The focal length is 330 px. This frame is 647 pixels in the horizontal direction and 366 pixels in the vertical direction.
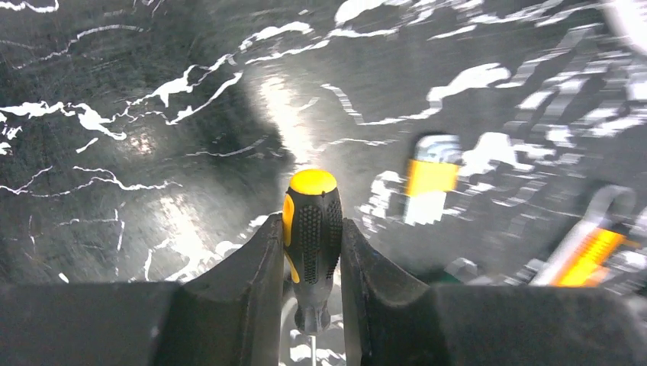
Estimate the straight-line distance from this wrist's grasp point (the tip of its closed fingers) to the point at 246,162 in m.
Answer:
0.056

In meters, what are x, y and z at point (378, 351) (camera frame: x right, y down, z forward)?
(0.011, 0.030, 0.059)

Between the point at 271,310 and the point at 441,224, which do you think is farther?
the point at 441,224

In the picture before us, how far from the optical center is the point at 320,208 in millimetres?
124

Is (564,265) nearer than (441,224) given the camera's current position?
No

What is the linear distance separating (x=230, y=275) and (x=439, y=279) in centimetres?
21.4

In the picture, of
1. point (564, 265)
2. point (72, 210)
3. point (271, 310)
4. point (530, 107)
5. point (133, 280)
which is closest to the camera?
point (271, 310)

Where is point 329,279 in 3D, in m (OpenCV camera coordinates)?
(0.005, 0.039, 0.139)

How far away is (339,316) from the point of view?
0.237 meters

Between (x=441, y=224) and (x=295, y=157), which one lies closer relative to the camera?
(x=295, y=157)

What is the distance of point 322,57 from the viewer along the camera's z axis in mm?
172

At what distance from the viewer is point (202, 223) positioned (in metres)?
0.184

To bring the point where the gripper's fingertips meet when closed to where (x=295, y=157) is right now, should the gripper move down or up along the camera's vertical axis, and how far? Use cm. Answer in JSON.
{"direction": "up", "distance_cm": 3.4}

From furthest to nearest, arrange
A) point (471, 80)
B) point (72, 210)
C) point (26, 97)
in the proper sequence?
point (471, 80), point (72, 210), point (26, 97)

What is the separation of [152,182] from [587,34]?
0.941 ft

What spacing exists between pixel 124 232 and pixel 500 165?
0.244m

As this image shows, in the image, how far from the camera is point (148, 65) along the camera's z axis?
151 millimetres

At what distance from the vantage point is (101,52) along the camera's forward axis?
144mm

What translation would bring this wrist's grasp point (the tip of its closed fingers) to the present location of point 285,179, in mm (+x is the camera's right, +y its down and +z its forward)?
(-16, -22, 40)

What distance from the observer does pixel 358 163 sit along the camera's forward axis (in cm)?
20.0

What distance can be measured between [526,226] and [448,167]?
10.8cm

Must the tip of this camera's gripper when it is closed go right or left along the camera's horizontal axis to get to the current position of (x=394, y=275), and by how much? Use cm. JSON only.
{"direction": "right", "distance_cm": 2.1}

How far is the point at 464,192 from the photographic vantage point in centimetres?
23.2

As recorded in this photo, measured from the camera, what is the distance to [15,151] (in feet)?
0.481

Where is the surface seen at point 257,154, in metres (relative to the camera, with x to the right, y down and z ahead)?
(-0.033, -0.017, 0.180)

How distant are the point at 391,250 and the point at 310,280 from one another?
0.110 meters

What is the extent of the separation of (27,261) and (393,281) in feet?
0.609
